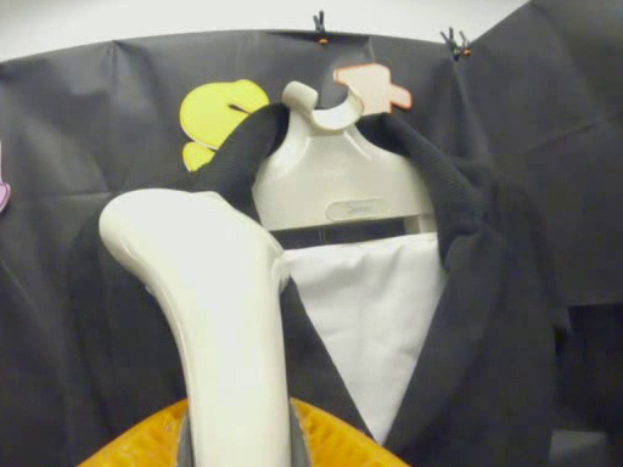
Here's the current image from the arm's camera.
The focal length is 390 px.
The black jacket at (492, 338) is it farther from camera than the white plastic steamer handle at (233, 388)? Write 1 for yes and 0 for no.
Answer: 1
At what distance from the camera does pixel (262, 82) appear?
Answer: 30.8 in
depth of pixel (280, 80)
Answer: 31.5 in
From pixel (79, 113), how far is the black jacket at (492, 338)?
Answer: 30.1 in
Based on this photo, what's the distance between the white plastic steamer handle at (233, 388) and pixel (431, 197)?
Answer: 9.3 in
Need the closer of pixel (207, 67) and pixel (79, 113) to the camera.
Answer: pixel (79, 113)
